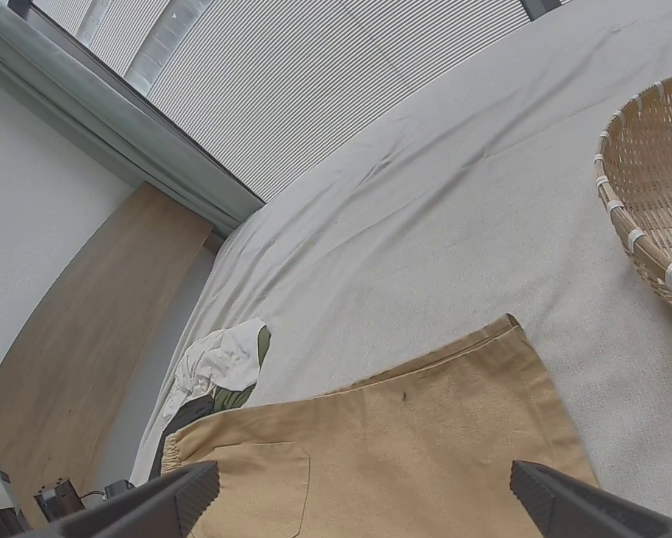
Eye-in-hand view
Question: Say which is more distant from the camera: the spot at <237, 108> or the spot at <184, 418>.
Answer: spot at <237, 108>

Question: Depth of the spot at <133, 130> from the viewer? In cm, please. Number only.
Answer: 112.8

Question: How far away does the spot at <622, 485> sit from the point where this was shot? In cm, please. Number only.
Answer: 12.2

